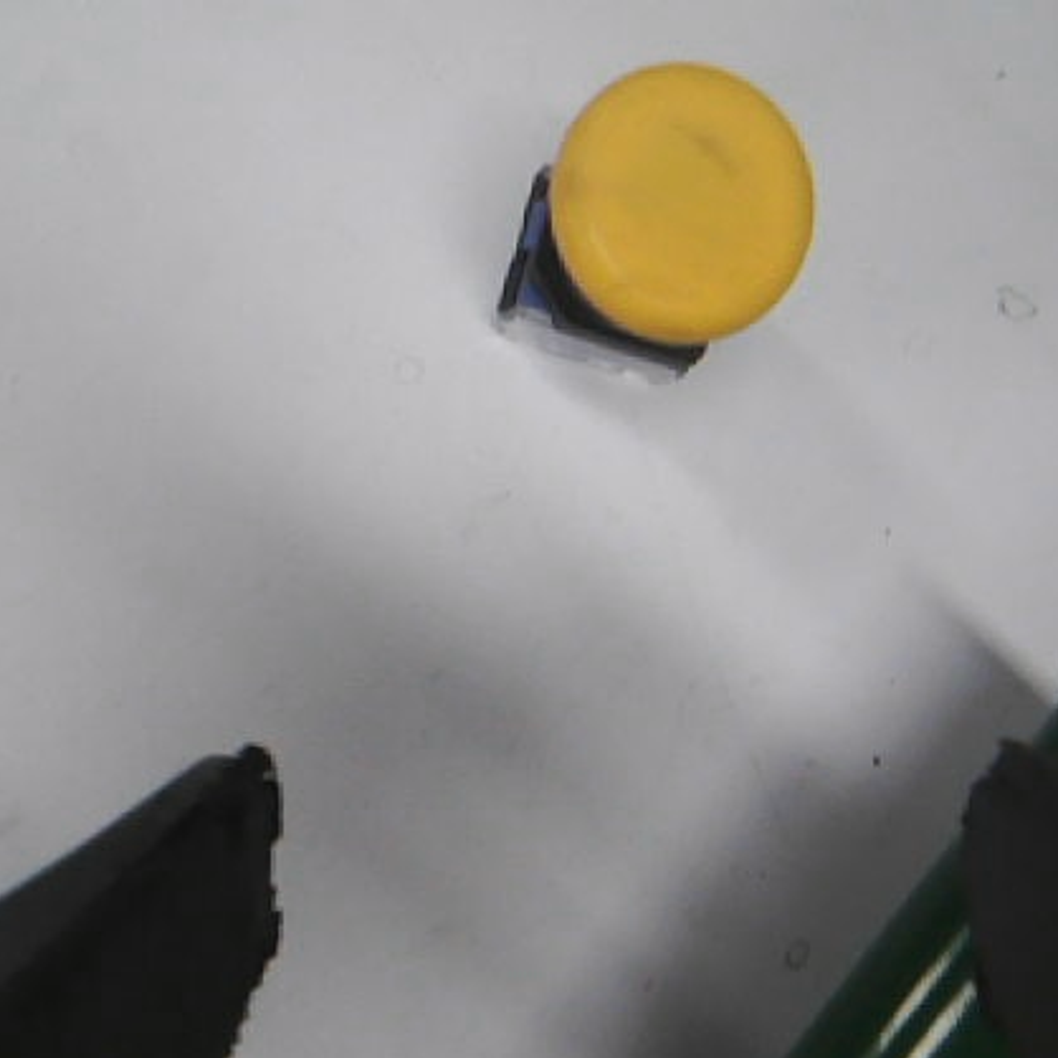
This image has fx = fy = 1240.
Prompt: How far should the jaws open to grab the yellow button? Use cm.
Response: The yellow button is approximately 3.7 cm in width.

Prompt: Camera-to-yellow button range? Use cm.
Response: From the viewpoint of this photo, the yellow button is 17.5 cm away.

